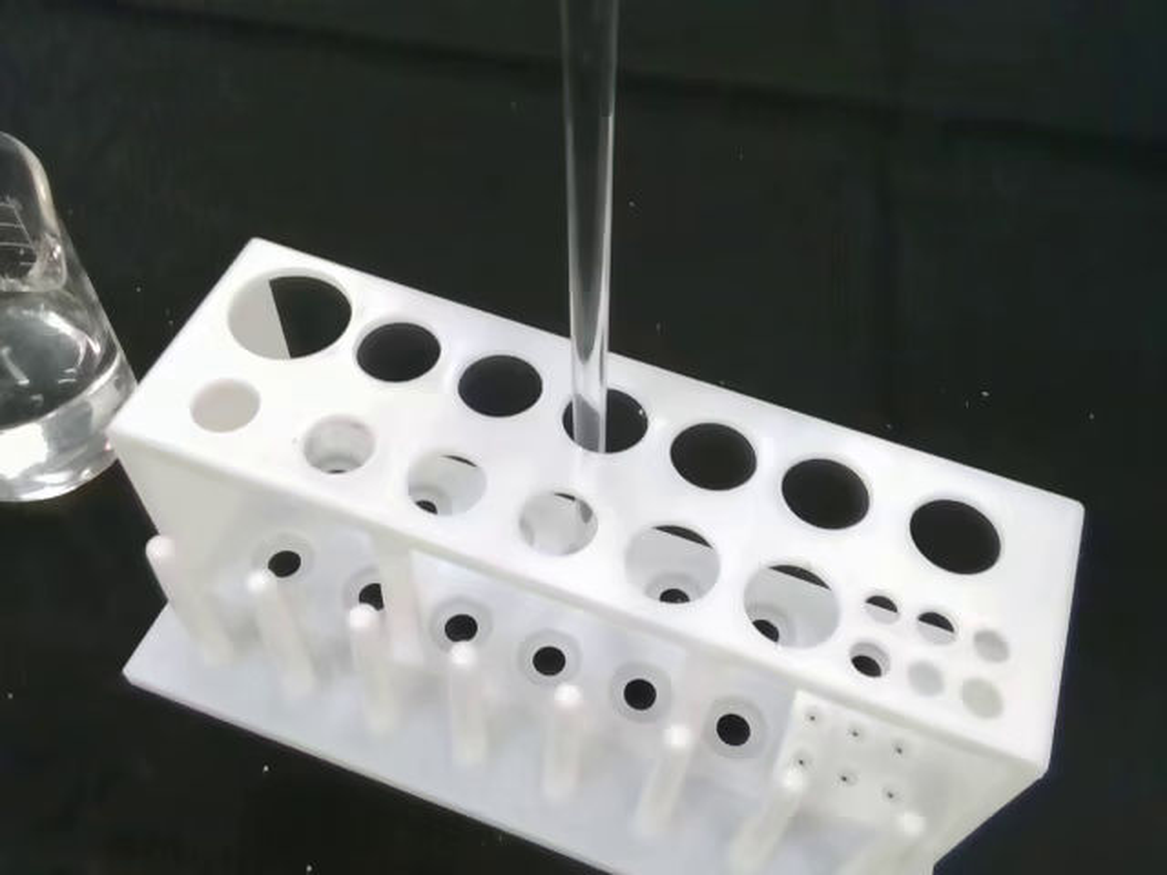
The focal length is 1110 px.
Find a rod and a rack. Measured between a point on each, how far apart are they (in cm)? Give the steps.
Rod: pixel (591, 203), depth ≈ 19.3 cm
Rack: pixel (602, 549), depth ≈ 25.6 cm
Offset across the image ≈ 6.7 cm
Depth offset = 25.6 - 19.3 = 6.3 cm
Total distance = √(offset across the image² + depth offset²) = √(6.7² + 6.3²) = 9.2 cm
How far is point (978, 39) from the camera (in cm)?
51.4
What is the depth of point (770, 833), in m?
0.270
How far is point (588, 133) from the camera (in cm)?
18.0
